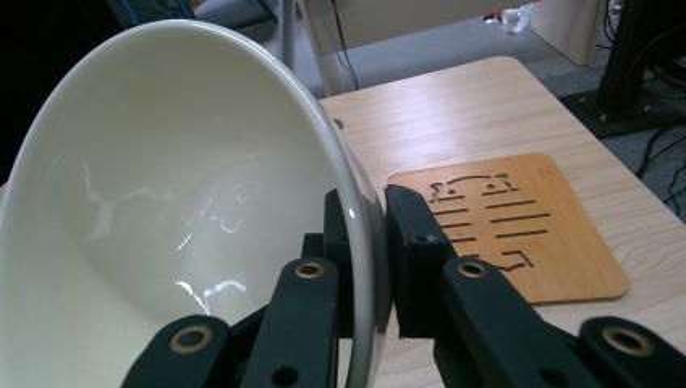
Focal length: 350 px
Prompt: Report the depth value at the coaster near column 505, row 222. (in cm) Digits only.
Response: 25.7

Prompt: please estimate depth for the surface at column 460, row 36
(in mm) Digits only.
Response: 2081

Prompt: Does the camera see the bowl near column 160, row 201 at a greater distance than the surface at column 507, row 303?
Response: Yep.

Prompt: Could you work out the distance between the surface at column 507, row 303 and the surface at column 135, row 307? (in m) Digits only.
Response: 0.175

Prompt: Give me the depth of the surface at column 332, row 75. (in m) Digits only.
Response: 1.642

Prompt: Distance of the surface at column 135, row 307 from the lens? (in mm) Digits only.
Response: 172

